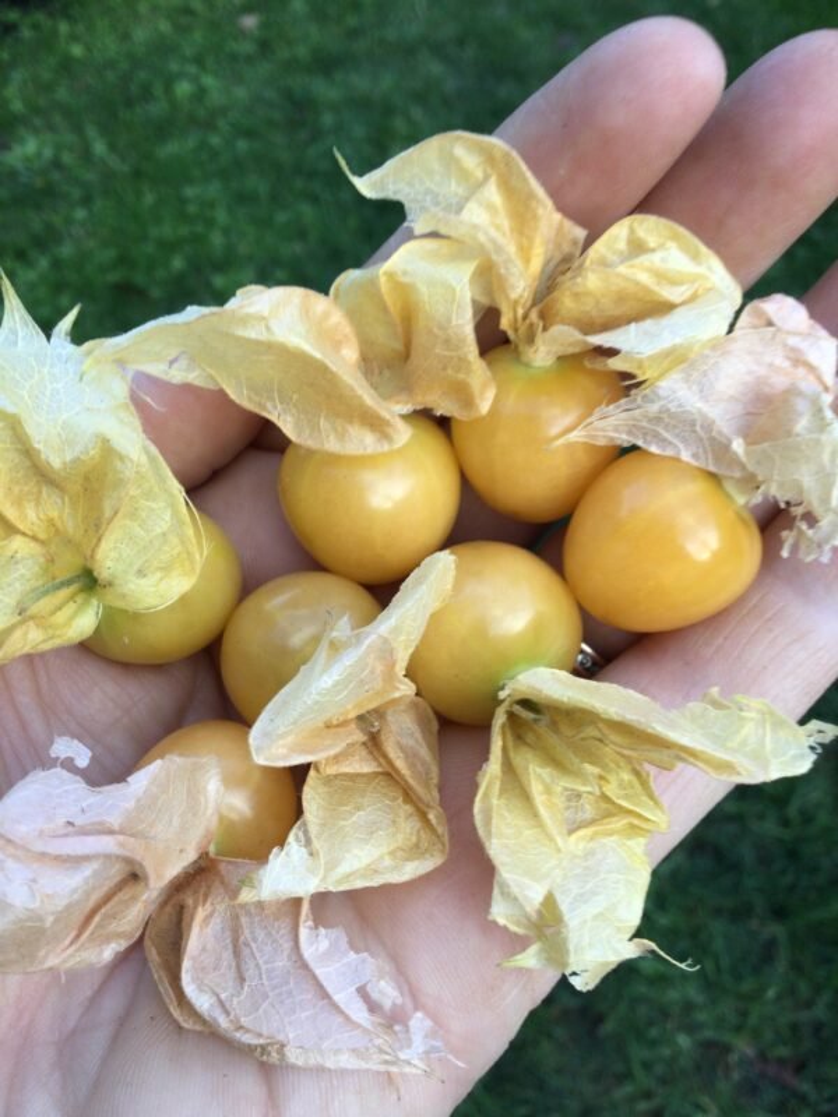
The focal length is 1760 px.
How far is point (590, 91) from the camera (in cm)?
17.3
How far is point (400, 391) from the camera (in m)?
0.17
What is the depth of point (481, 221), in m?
0.16
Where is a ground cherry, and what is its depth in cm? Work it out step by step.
Pixel: (659, 545)
Edges: (564, 549), (761, 541)
Span in pixels = sqrt((761 - 564)**2 + (549 - 541)**2) = 197 px
True span ~ 1.8 cm
Depth = focal length * true span / span in pixels = 1760 * 1.8 / 197 = 16.1 cm
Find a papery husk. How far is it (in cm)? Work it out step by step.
Pixel: (552, 267)
Edges: (348, 172), (714, 337)
Span in pixels = sqrt((714 - 348)**2 + (337 - 172)**2) = 401 px
True span ~ 3.7 cm
Depth = focal length * true span / span in pixels = 1760 * 3.7 / 401 = 16.2 cm
